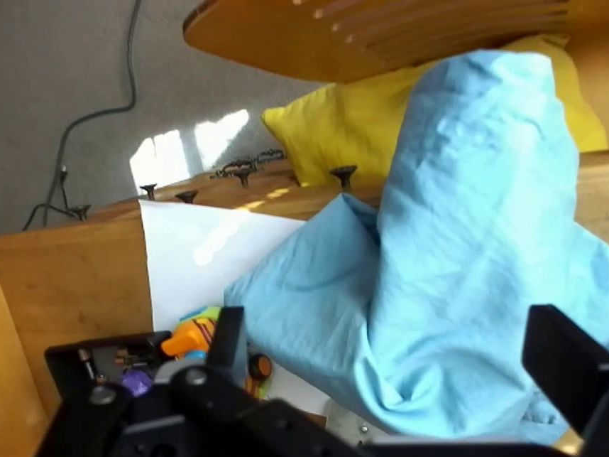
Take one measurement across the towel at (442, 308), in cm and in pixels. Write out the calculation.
Actual size ~ 21.0 cm
Edges: (351, 408), (578, 162)
Apparent size = sqrt((578 - 351)**2 + (408 - 162)**2) = 335 px
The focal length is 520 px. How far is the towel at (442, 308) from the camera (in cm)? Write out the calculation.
Depth = focal length * actual size / apparent size = 520 * 21.0 / 335 = 32.6 cm
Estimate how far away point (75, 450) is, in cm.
9.2
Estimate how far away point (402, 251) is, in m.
0.321
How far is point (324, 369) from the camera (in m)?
0.342
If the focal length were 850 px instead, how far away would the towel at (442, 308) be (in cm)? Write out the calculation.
Depth = focal length * actual size / apparent size = 850 * 21.0 / 335 = 53.3 cm
